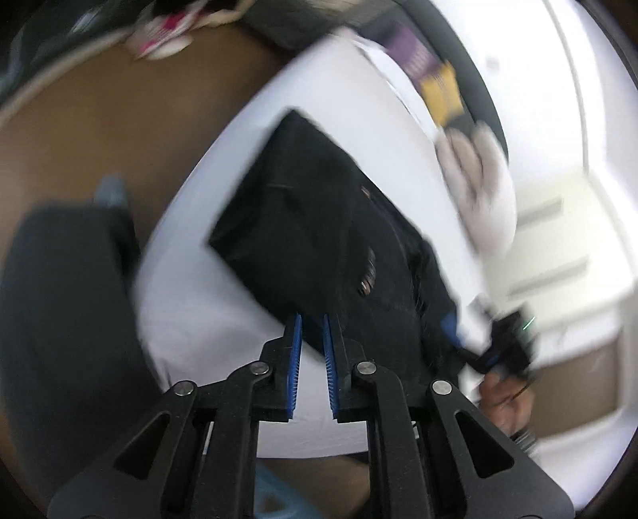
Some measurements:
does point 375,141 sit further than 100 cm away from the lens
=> No
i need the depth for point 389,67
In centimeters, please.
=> 109.3 cm
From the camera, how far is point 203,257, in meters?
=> 0.175 m
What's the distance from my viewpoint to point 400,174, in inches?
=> 23.7 in
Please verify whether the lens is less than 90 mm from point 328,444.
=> No
